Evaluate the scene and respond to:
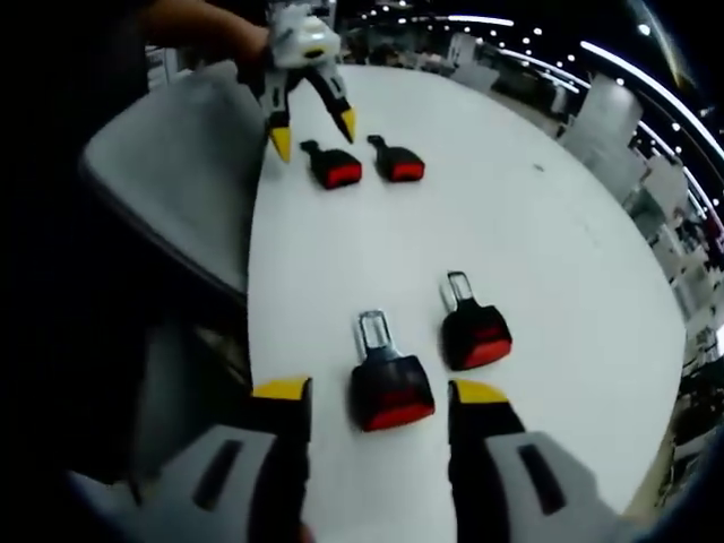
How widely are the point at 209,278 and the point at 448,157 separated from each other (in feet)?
1.312

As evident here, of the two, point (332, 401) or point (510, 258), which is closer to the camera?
point (332, 401)

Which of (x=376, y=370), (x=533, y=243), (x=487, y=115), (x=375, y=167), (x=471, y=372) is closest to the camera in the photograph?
(x=376, y=370)

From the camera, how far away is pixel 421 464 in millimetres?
130

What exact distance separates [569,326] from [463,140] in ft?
1.407

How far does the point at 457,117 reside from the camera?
55.7cm

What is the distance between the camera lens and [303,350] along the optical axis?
171 millimetres

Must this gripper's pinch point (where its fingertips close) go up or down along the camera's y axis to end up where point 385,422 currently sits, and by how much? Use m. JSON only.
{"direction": "down", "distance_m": 0.028}

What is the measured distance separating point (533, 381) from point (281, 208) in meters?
0.320

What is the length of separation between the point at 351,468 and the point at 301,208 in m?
0.255

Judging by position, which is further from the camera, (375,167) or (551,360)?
(375,167)

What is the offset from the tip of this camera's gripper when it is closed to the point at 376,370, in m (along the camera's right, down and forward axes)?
(0.000, -0.004, 0.017)

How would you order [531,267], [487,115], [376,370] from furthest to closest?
[487,115]
[531,267]
[376,370]

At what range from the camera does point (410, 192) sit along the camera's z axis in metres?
0.292

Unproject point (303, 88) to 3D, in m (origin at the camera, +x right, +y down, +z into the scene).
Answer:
(-0.231, -0.666, 0.626)

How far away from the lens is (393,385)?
134 millimetres

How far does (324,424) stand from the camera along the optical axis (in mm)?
142

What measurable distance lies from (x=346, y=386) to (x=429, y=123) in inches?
22.11

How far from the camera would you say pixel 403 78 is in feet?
3.002

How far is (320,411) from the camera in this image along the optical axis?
0.148 meters

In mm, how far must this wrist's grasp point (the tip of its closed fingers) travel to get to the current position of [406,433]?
57

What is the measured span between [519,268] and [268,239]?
0.280 m

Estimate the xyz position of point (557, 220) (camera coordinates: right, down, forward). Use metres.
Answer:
(0.332, -0.102, 0.319)

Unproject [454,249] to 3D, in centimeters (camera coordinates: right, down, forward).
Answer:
(9.1, -3.0, 24.4)

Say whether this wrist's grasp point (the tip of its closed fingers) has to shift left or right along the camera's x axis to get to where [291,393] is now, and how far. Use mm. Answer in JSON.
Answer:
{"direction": "left", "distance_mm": 37}

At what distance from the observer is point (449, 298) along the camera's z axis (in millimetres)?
211

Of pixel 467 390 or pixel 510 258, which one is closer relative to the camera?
pixel 467 390
